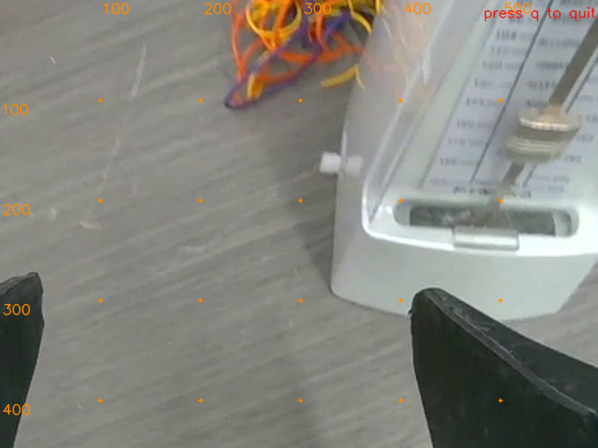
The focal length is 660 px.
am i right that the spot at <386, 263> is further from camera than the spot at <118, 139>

no

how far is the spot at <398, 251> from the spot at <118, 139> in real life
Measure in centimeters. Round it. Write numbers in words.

fifteen centimetres

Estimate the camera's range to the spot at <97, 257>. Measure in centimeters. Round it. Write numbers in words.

twenty-nine centimetres

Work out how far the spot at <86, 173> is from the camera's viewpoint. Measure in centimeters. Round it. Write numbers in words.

thirty centimetres

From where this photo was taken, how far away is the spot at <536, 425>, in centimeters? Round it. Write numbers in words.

nine centimetres

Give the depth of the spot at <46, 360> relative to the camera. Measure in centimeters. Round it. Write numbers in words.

twenty-seven centimetres

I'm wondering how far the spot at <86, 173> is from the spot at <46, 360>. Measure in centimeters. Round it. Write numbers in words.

nine centimetres

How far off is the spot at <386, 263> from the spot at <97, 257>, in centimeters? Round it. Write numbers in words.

thirteen centimetres

